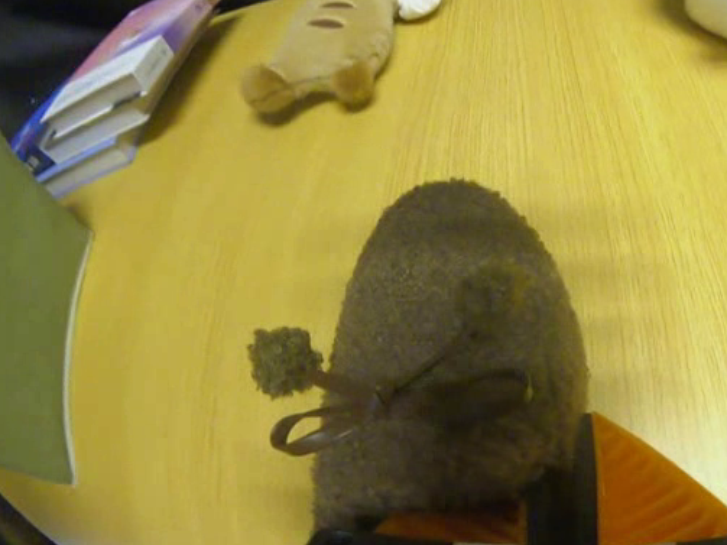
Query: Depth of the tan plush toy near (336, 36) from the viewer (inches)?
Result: ~13.4 in.
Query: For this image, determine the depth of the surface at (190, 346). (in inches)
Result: ~12.2 in.
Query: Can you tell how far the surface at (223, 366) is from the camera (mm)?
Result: ~293 mm.
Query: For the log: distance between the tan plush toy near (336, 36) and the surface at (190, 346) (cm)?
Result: ~27.9 cm.
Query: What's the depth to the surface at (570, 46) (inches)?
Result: ~13.0 in.
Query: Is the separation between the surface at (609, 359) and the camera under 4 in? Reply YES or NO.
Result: NO.
